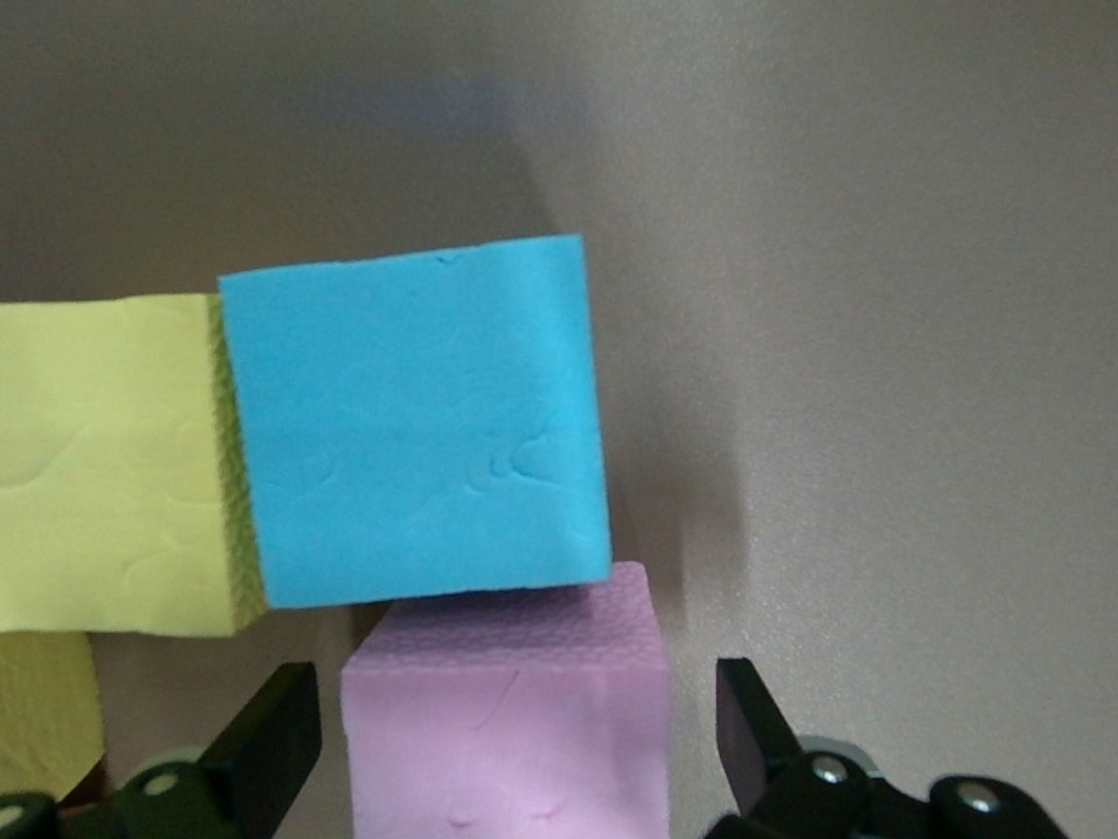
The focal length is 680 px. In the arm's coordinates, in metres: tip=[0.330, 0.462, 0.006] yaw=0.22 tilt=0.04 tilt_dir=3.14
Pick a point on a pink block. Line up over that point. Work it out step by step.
Pink block: pixel (509, 717)
Where the gripper would land: (518, 668)
Error right in the picture ≈ 0.003 m
Error up in the picture ≈ 0.014 m (as if seen from straight overhead; perspective puts the point's pixel below the landing spot)
Picture right, in the arm's axes = (cos(yaw), sin(yaw)) = (cos(0.22), sin(0.22)) = (0.976, 0.218)
Picture up, in the arm's axes = (-sin(yaw), cos(yaw)) = (-0.218, 0.976)
Move = error right × picture right + error up × picture up = 0.003 × (0.976, 0.218) + 0.014 × (-0.218, 0.976) = (0.000, 0.014) m
Target = tip + move = (0.330, 0.462) + (0.000, 0.014) = (0.330, 0.476) m
Distance to move = √(0.000² + 0.014²) = 0.014 m
Lined up before the move (within 0.02 m)? 0.014 < 0.02, so yes
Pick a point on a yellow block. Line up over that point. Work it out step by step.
Yellow block: pixel (105, 462)
Where the gripper would land: (518, 668)
Error right in the picture ≈ -0.064 m
Error up in the picture ≈ 0.059 m
Picture right, in the arm's axes = (cos(yaw), sin(yaw)) = (cos(0.22), sin(0.22)) = (0.976, 0.218)
Picture up, in the arm's axes = (-sin(yaw), cos(yaw)) = (-0.218, 0.976)
Move = error right × picture right + error up × picture up = -0.064 × (0.976, 0.218) + 0.059 × (-0.218, 0.976) = (-0.075, 0.044) m
Target = tip + move = (0.330, 0.462) + (-0.075, 0.044) = (0.255, 0.506) m
Distance to move = √((-0.075)² + 0.044²) = 0.087 m
Lined up before the move (within 0.02 m)? 0.087 ≥ 0.02, so no
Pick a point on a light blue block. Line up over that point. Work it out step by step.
Light blue block: pixel (411, 420)
Where the gripper would land: (518, 668)
Error right in the picture ≈ -0.012 m
Error up in the picture ≈ 0.066 m
Picture right, in the arm's axes = (cos(yaw), sin(yaw)) = (cos(0.22), sin(0.22)) = (0.976, 0.218)
Picture up, in the arm's axes = (-sin(yaw), cos(yaw)) = (-0.218, 0.976)
Move = error right × picture right + error up × picture up = -0.012 × (0.976, 0.218) + 0.066 × (-0.218, 0.976) = (-0.026, 0.062) m
Target = tip + move = (0.330, 0.462) + (-0.026, 0.062) = (0.304, 0.524) m
Distance to move = √((-0.026)² + 0.062²) = 0.067 m
Lined up before the move (within 0.02 m)? 0.067 ≥ 0.02, so no
